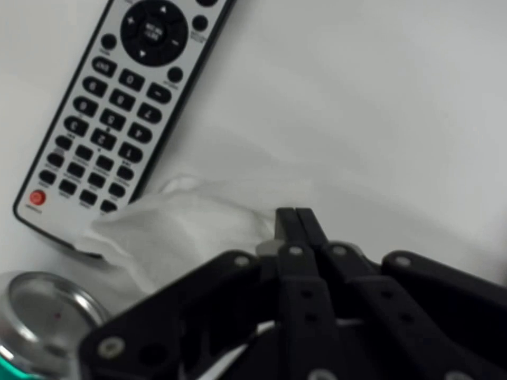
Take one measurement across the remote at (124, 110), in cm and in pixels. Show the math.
Physical size ≈ 5.0 cm
Edge pixels: (70, 84), (170, 133)
Size in pixels = √((170 − 70)² + (133 − 84)²) = 111 px
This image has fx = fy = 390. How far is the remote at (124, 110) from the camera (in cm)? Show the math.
Depth = focal length × physical size ÷ size in pixels = 390 × 5.0 ÷ 111 = 17.6 cm
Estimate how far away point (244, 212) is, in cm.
18.2
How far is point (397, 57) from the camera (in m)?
0.189
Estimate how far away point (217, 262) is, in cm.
12.0
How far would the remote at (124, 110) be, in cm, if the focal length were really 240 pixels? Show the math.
Depth = focal length × physical size ÷ size in pixels = 240 × 5.0 ÷ 111 = 10.8 cm
